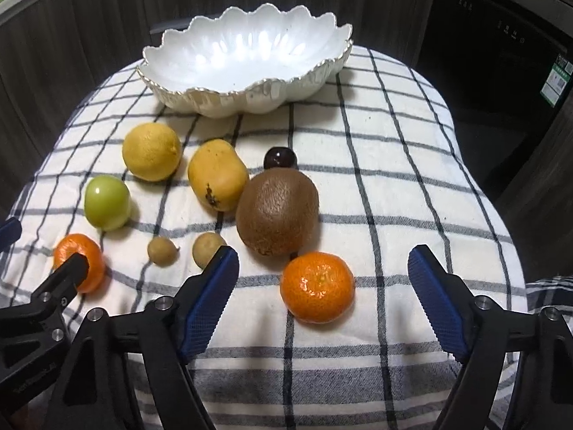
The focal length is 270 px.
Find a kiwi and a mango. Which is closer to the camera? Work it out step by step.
Kiwi: pixel (276, 217), depth ≈ 16.0 cm
Mango: pixel (216, 174), depth ≈ 19.0 cm
Depths: 16.0 < 19.0
Closer to the camera: kiwi
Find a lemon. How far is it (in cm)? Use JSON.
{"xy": [152, 149], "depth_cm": 19.1}
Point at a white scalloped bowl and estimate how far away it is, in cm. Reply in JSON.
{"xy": [267, 57], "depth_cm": 38.1}
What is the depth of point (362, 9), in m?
0.744
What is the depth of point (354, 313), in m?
0.162
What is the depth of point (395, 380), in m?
0.128
